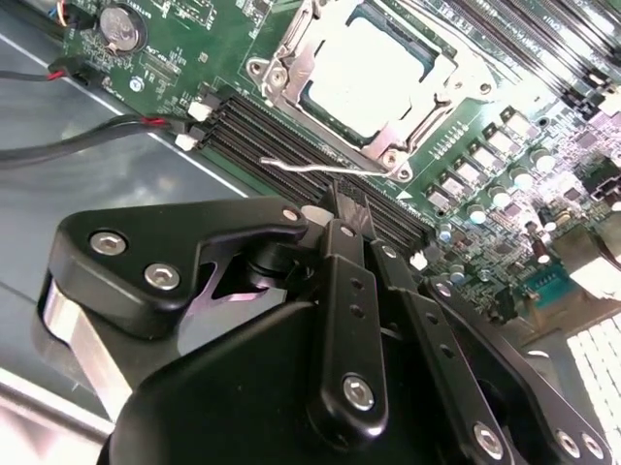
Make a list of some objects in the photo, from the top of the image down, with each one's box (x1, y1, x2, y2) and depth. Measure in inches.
- green motherboard: [64, 0, 621, 309]; 7.7 in
- black RAM slot: [488, 0, 610, 89]; 6.1 in
- black RAM slot: [539, 0, 621, 66]; 5.9 in
- black RAM slot: [447, 0, 566, 97]; 6.2 in
- black RAM slot: [206, 94, 434, 257]; 8.2 in
- black cable: [0, 115, 171, 170]; 6.7 in

